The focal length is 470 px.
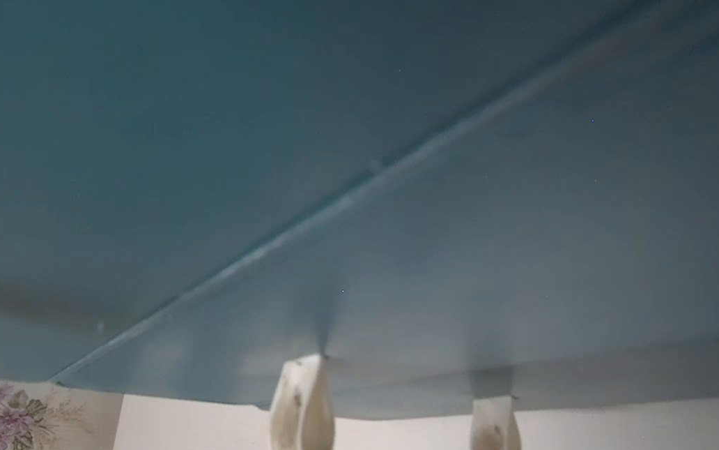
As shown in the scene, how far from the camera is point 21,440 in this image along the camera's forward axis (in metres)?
0.514

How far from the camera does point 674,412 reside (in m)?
0.148

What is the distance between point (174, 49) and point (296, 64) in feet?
0.033

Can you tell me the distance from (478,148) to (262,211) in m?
0.023

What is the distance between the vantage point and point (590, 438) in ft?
0.531

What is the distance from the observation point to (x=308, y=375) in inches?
4.26

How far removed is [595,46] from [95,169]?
0.154ft

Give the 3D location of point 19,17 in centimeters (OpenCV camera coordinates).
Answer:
(-2.7, -1.5, 3.6)

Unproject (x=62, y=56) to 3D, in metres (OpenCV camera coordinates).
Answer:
(-0.025, -0.013, 0.038)

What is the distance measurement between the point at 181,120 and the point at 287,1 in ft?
0.045

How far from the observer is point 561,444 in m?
0.167

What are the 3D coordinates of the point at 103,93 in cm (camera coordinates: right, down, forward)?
(-2.3, -1.1, 4.0)

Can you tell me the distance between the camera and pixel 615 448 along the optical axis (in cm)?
15.6

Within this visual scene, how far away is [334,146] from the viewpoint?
0.045 metres

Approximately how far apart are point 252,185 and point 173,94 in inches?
0.45

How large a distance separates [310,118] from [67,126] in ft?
0.074

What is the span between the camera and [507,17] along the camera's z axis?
40mm

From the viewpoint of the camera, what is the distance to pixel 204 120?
4.2cm
